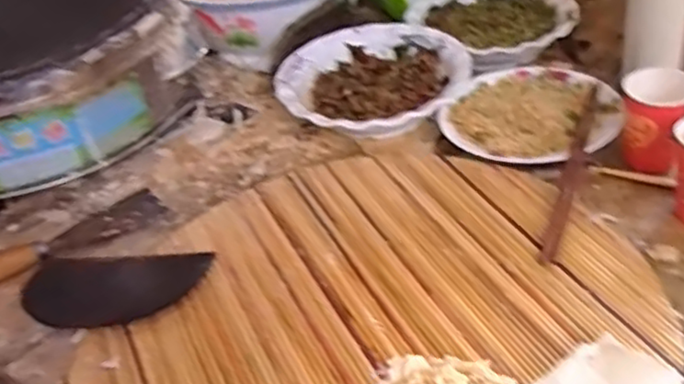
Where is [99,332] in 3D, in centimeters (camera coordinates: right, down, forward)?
(-19.5, 11.7, 57.6)

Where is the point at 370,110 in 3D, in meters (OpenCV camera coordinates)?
(0.035, -0.089, 0.757)

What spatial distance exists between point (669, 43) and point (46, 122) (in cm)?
65.2

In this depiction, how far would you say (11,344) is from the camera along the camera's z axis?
598 millimetres

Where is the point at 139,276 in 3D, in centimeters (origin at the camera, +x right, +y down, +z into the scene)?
(-17.0, 7.4, 59.9)

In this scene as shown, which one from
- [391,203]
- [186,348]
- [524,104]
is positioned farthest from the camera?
[524,104]

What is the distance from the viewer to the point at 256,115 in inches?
33.68

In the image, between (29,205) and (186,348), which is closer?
(186,348)

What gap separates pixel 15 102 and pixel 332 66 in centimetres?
35.4

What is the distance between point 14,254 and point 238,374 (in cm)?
28.2

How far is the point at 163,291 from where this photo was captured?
0.588 m

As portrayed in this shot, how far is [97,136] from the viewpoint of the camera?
2.444 feet

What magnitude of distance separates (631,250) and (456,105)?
27.0 centimetres

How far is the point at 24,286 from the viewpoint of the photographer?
2.140ft

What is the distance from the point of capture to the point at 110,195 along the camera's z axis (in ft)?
2.489

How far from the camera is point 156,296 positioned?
1.922ft

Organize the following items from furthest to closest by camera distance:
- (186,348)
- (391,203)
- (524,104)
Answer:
(524,104), (391,203), (186,348)

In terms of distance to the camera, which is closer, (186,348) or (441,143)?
(186,348)

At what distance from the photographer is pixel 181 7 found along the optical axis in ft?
2.738

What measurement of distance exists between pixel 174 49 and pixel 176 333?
362 mm

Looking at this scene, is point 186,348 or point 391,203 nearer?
point 186,348

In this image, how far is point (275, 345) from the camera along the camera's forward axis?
53.0 centimetres

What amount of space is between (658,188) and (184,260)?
450 millimetres
